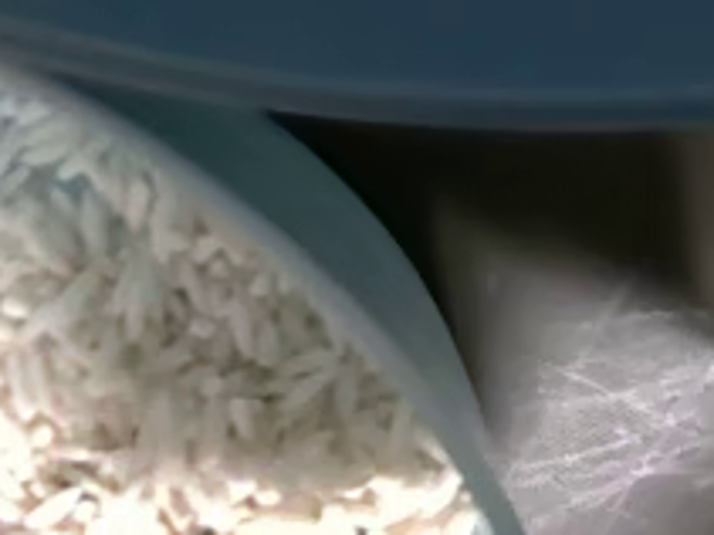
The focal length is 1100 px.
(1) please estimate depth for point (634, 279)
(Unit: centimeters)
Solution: 11.2cm
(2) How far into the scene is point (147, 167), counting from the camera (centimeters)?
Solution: 10.4cm
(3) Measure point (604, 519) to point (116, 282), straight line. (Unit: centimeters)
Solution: 5.8cm
